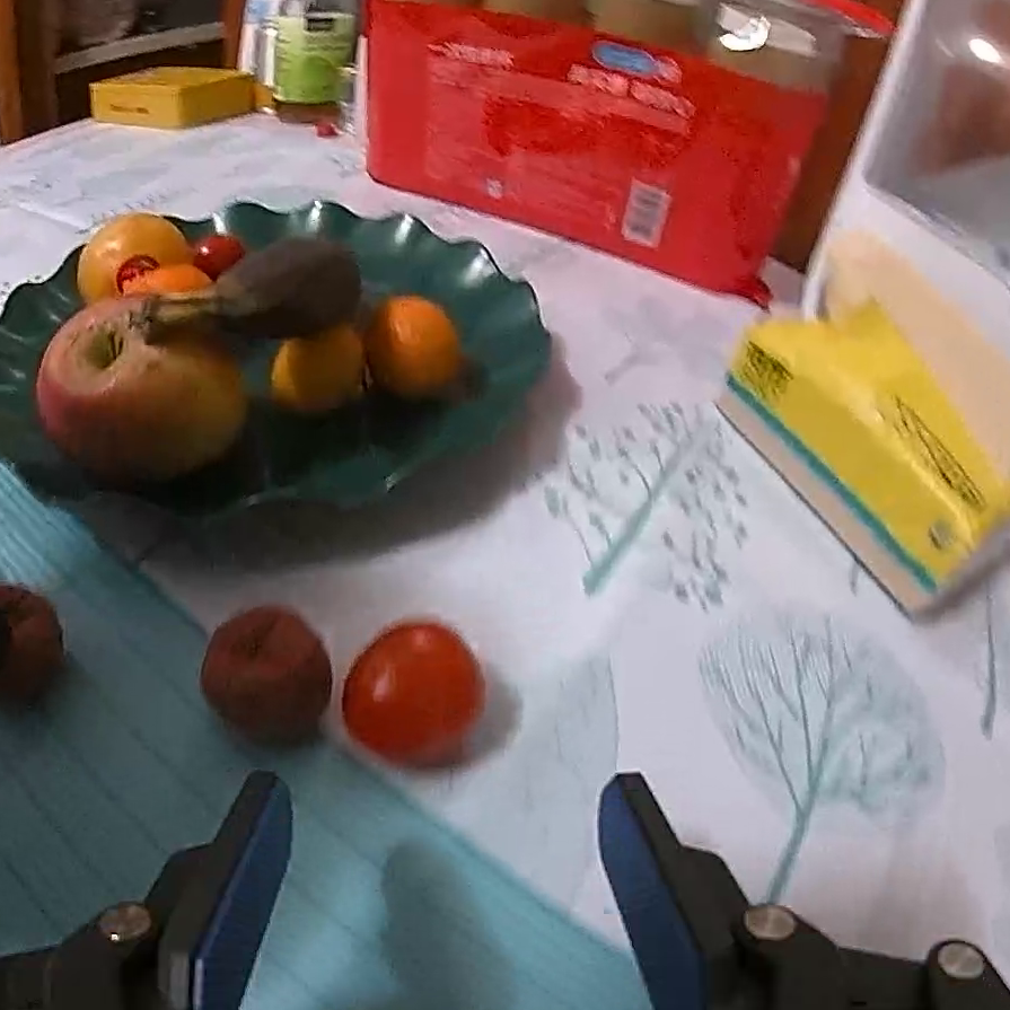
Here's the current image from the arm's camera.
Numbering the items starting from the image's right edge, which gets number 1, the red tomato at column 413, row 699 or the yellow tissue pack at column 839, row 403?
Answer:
The yellow tissue pack
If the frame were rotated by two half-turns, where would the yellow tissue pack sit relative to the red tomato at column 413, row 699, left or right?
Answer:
Right
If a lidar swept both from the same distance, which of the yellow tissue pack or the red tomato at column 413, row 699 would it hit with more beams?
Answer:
The yellow tissue pack
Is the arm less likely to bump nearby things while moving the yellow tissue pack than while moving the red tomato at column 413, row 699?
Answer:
No
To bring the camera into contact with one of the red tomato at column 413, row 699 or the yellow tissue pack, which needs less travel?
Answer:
The red tomato
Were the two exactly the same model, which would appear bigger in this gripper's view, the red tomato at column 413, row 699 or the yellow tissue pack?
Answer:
The red tomato
